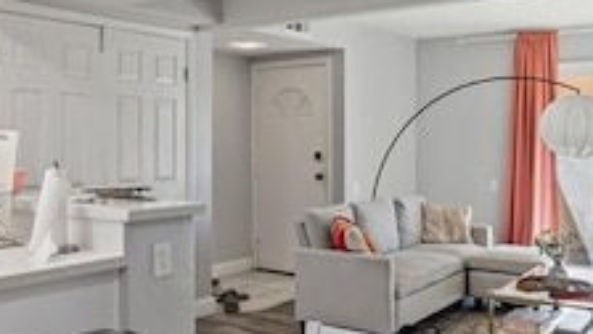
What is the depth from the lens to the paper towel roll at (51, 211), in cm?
253.1
